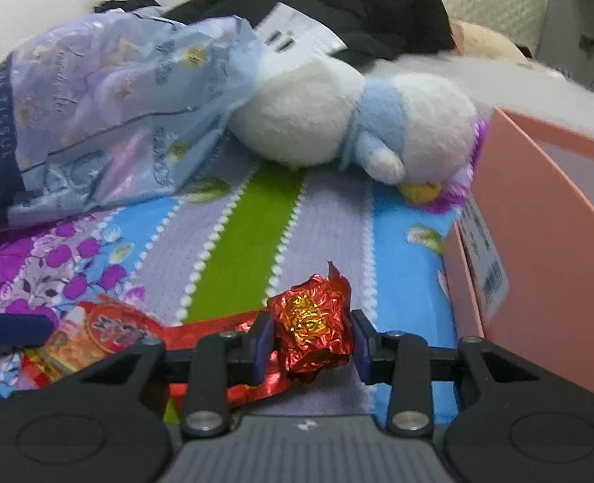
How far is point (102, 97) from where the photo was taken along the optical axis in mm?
240

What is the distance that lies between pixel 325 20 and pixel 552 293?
0.610 meters

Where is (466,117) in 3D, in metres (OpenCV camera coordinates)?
(0.138, -0.101, 0.251)

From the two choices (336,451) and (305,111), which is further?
(305,111)

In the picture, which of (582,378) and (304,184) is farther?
(304,184)

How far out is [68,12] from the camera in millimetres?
1082

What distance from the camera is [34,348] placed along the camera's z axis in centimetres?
15.6

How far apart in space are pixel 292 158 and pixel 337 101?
0.196 ft

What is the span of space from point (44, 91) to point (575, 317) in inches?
13.25

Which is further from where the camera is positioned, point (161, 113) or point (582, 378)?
point (161, 113)

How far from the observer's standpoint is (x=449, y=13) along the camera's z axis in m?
1.321

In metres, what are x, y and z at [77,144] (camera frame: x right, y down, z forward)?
(-0.188, -0.081, 0.250)

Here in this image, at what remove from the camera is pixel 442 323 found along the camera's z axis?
19.2 cm

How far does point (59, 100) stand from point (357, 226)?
0.262 metres

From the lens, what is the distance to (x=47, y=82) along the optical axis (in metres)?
0.198

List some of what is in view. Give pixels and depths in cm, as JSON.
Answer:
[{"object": "crumpled red foil snack", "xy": [310, 328], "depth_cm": 13.4}, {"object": "red snack packet", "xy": [99, 335], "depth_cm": 17.0}, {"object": "pink box", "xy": [563, 274], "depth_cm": 9.8}]

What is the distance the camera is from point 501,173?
16.0 cm

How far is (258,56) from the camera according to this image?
0.852ft
